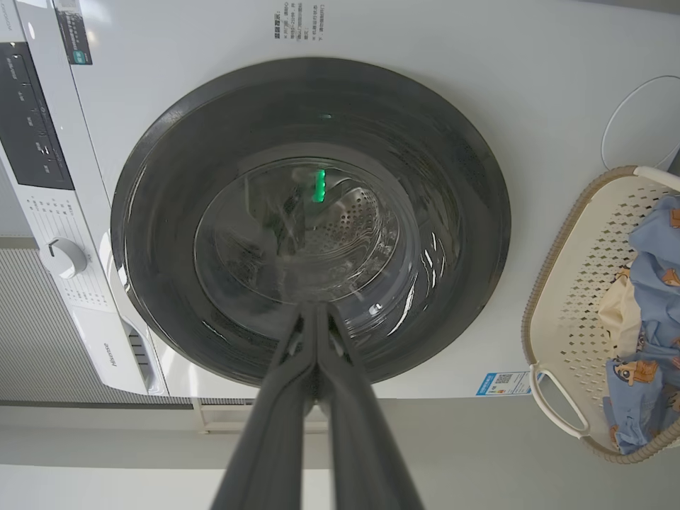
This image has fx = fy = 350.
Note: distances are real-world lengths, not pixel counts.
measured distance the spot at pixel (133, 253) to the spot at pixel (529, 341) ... 0.533 m
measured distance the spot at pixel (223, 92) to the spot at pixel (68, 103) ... 0.174 m
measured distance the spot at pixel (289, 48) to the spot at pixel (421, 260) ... 0.289 m
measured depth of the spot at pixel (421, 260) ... 0.463 m
